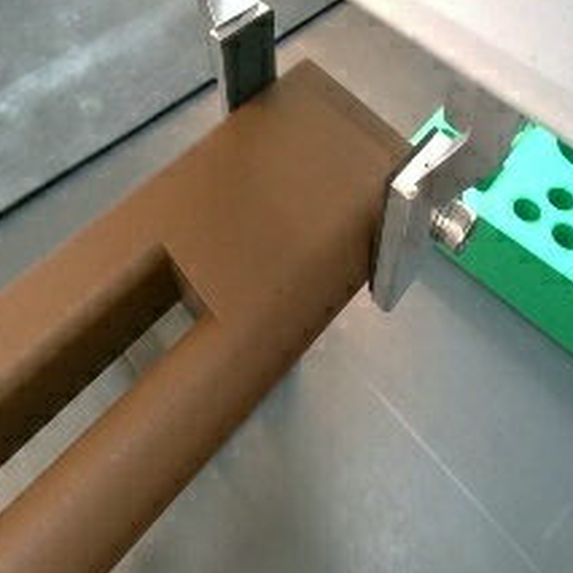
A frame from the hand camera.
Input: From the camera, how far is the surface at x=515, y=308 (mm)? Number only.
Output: 337
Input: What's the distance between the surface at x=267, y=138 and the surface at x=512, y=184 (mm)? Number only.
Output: 277
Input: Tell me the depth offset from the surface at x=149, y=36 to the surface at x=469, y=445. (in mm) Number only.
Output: -189
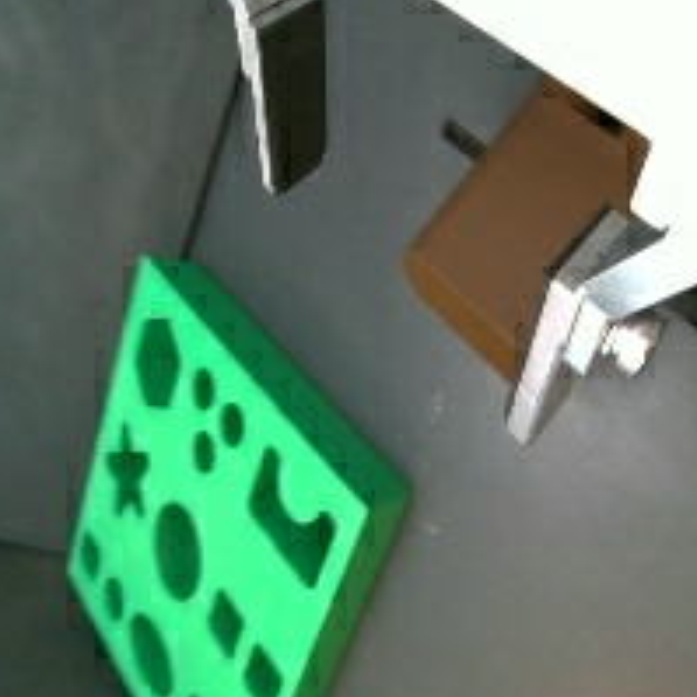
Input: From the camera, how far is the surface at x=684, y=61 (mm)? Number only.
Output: 65
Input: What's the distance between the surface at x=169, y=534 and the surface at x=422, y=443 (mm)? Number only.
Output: 206
